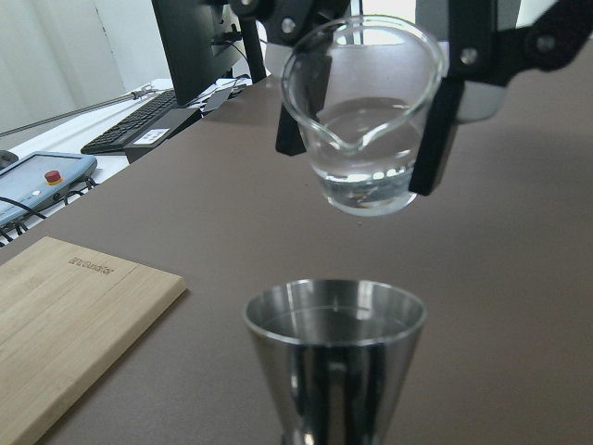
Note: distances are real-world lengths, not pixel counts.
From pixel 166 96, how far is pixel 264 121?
2.159ft

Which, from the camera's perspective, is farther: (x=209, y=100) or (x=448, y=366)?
(x=209, y=100)

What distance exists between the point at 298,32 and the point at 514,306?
0.34 m

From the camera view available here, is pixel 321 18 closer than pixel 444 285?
Yes

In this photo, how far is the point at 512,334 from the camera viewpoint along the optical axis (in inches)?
14.00

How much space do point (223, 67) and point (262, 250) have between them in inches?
28.99

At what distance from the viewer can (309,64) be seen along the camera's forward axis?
0.14 metres

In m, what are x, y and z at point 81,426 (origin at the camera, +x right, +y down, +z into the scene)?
(-0.172, 0.161, 0.341)

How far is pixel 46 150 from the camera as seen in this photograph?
1.15 m

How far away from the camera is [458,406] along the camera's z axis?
31.1 cm

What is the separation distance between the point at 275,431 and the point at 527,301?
245 millimetres

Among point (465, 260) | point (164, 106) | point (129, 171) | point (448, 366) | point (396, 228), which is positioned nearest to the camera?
point (448, 366)

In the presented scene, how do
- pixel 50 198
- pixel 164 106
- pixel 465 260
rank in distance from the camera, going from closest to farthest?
pixel 465 260
pixel 50 198
pixel 164 106

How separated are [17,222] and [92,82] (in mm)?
1806

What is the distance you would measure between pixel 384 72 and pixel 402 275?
32.7 centimetres

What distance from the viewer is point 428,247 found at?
1.520 feet

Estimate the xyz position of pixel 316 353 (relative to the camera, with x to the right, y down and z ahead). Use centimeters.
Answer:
(0.6, 3.9, 13.0)

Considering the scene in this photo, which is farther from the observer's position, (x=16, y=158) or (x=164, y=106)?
(x=164, y=106)

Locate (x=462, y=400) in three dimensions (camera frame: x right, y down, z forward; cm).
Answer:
(12.1, 12.8, 31.5)

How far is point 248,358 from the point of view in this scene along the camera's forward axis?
0.37m

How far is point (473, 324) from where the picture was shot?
1.212ft

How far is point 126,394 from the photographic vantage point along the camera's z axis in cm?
36.0

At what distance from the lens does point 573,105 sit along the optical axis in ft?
2.32
